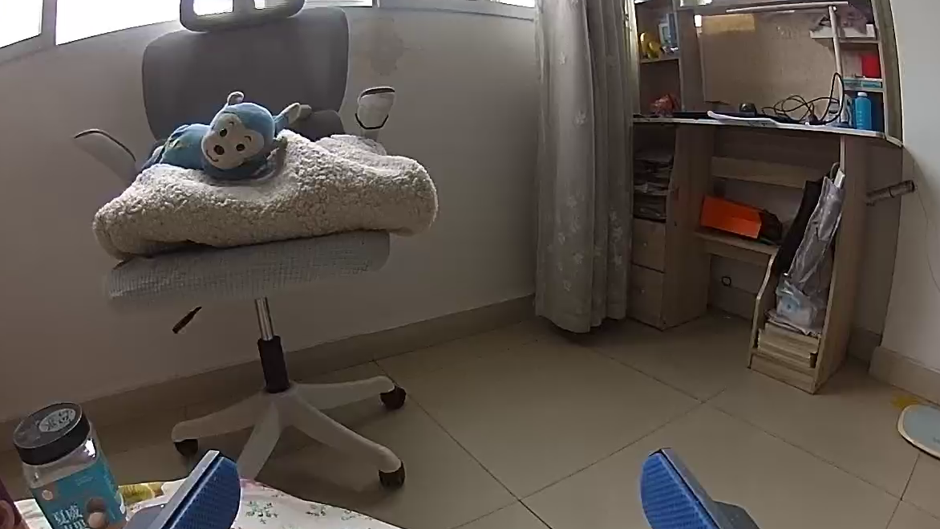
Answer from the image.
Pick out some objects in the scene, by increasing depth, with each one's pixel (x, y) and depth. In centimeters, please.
1. blue plush toy: [238, 144]; 68.2 cm
2. cream fleece blanket: [336, 183]; 69.0 cm
3. orange box: [724, 215]; 144.5 cm
4. wooden desk: [670, 268]; 152.6 cm

